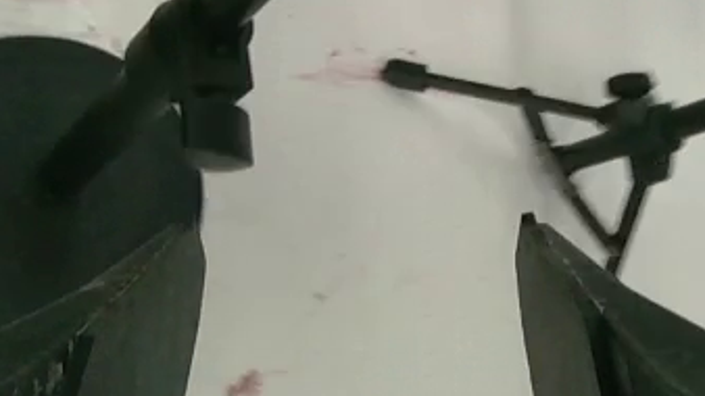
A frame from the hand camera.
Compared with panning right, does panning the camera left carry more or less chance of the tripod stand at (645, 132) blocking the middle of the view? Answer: less
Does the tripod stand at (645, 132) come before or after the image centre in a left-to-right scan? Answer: after
